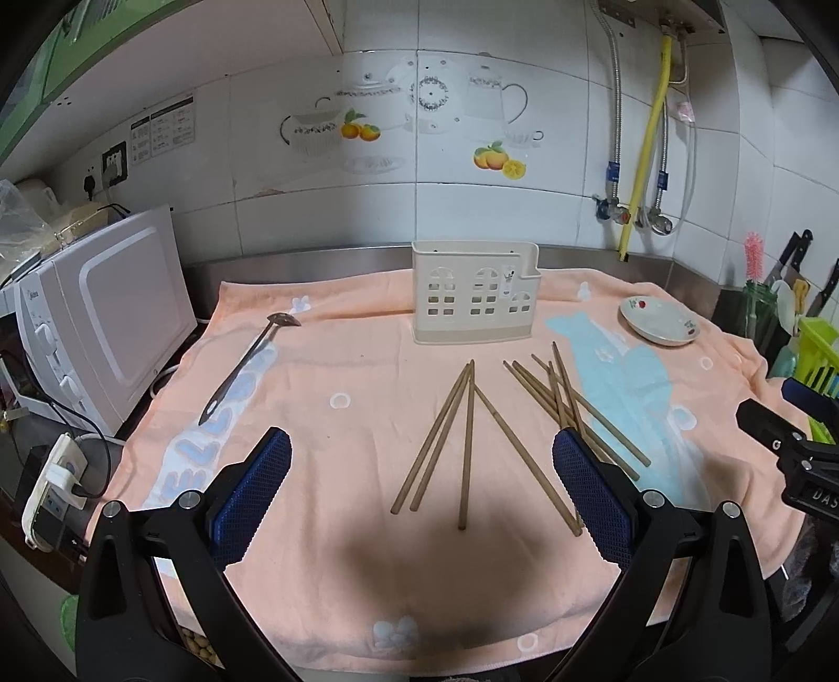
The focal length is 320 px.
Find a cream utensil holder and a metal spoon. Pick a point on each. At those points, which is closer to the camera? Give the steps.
Cream utensil holder: at (475, 298), depth ≈ 45.5 cm
Metal spoon: at (226, 385), depth ≈ 37.2 cm
Comparison: 37.2 < 45.5
Closer: metal spoon
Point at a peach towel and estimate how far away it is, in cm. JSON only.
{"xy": [325, 525], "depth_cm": 23.6}
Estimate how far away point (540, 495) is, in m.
0.265
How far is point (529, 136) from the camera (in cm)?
47.7
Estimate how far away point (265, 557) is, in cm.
19.9
